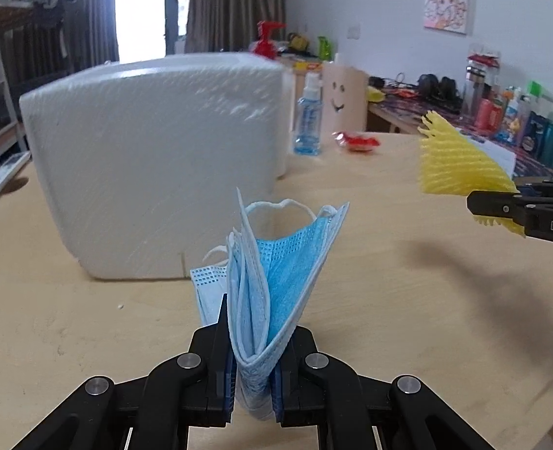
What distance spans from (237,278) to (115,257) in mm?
148

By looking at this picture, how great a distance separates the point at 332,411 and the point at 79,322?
0.21m

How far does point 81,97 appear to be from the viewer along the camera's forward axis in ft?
0.45

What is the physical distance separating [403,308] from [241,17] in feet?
11.84

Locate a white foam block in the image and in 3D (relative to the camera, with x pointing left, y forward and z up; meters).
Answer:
(156, 157), at (0.073, 0.171, 0.042)

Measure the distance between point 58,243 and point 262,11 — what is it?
3600mm

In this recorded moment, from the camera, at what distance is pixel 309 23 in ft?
7.86

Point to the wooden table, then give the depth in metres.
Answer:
[3,339], 0.153 metres

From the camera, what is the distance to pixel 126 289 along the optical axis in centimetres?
22.0

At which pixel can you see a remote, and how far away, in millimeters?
[0, 181], 321 millimeters

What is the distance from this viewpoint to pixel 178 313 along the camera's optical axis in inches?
8.20

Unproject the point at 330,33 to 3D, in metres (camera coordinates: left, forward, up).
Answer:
(-0.475, 2.090, 1.559)

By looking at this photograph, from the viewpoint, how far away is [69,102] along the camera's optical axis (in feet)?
0.45

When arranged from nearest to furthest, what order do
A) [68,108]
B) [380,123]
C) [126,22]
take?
[68,108], [380,123], [126,22]

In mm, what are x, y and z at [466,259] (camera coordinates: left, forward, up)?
(-210, 283, -38)

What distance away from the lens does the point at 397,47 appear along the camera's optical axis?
1.40 metres

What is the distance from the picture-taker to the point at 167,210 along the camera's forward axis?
0.20 metres

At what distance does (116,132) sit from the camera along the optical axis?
156 mm

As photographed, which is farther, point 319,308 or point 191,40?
point 191,40

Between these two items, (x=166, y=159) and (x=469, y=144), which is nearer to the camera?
(x=166, y=159)
